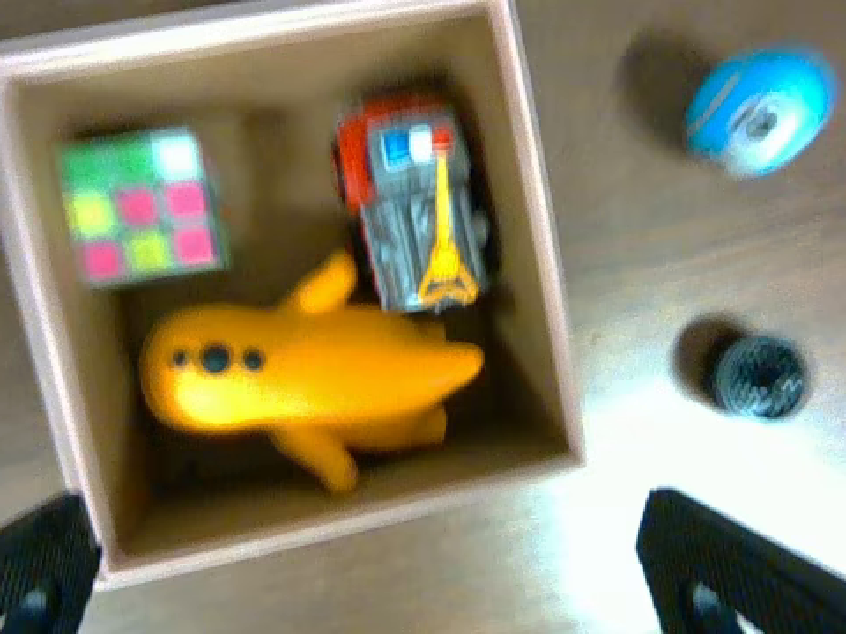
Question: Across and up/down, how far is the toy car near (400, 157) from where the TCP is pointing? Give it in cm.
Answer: 1.1 to the right; 2.8 up

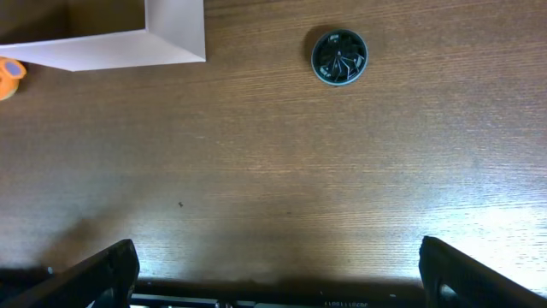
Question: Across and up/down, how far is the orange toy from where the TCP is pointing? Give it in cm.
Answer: 33.3 to the left; 1.2 up

